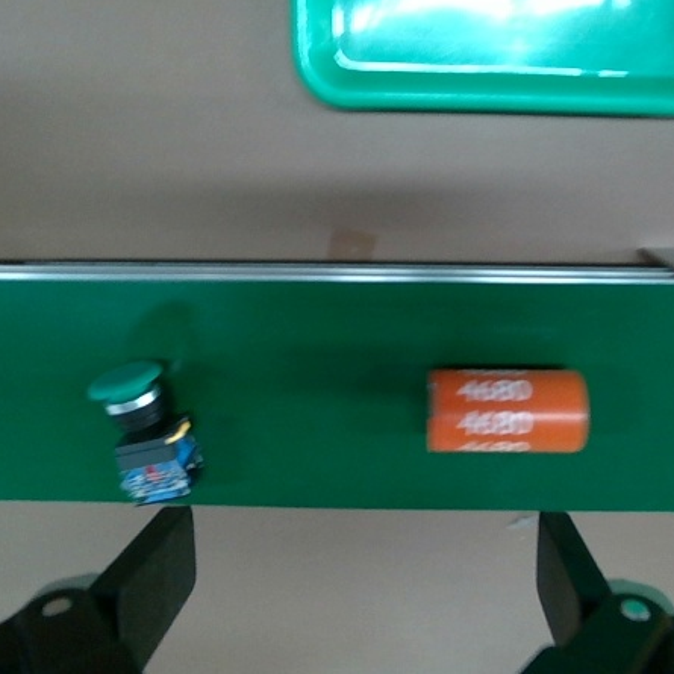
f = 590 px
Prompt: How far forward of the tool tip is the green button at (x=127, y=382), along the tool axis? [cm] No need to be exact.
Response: 16 cm.

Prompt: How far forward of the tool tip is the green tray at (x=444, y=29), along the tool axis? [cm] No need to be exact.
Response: 20 cm.

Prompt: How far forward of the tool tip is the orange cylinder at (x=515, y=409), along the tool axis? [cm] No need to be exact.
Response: 13 cm.

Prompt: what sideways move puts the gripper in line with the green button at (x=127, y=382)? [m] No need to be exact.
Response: 0.14 m to the left.

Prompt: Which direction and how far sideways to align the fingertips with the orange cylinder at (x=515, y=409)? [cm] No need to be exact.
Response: 6 cm to the right.

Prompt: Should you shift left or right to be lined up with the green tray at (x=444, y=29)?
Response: Right.

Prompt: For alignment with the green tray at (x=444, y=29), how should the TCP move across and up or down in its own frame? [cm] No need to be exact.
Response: 3 cm to the right, 20 cm up.

